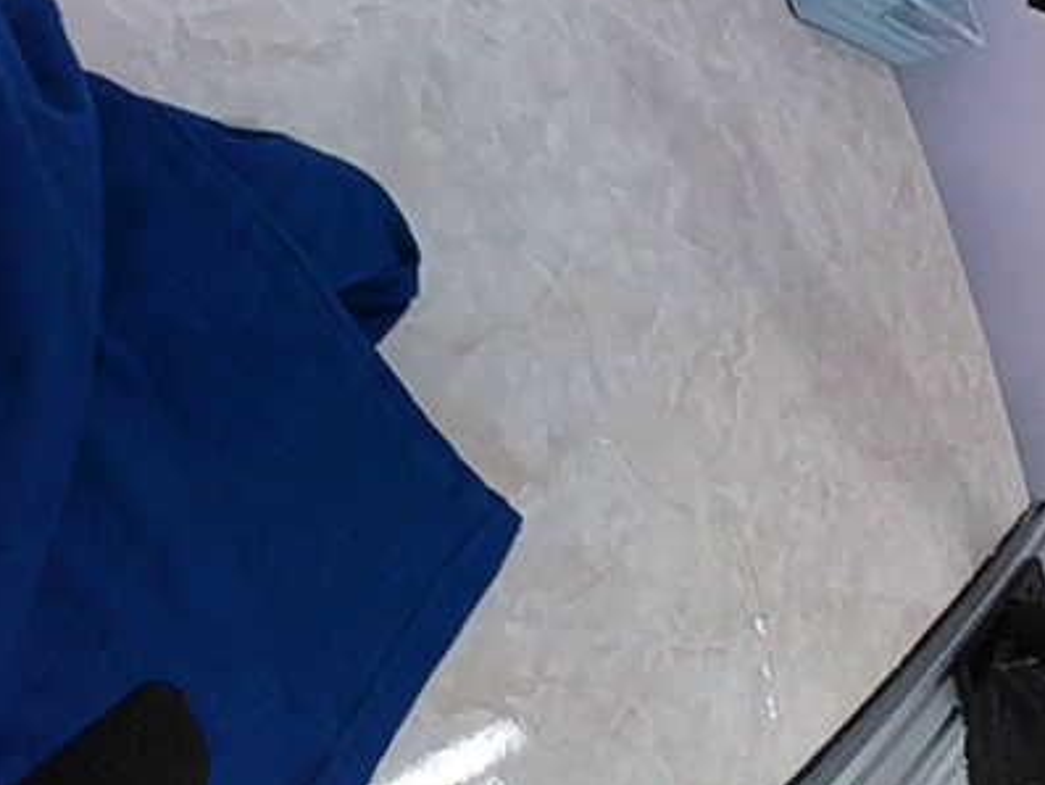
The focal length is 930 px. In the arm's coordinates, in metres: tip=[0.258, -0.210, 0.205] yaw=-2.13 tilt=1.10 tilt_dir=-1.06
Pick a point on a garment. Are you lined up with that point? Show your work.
Garment: pixel (267, 536)
Going straight down, the gripper lands at: (103, 678)
Gap right in the picture ≈ 0.046 m
Gap up in the picture ≈ 0.050 m
Picture right, in the arm's axes = (cos(yaw), sin(yaw)) = (cos(-2.13), sin(-2.13)) = (-0.531, -0.848)
Picture up, in the arm's axes = (-sin(yaw), cos(yaw)) = (0.848, -0.531)
Move = gap right * picture right + gap up * picture up = 0.046 * (-0.531, -0.848) + 0.050 * (0.848, -0.531) = (0.018, -0.066) m
Goal = tip + move = (0.258, -0.210) + (0.018, -0.066) = (0.276, -0.276) m
Length of the move = sqrt(0.018^2 + (-0.066)^2) = 0.068 m
Lined up (within 0.02 m)? 0.068 >= 0.02, so no
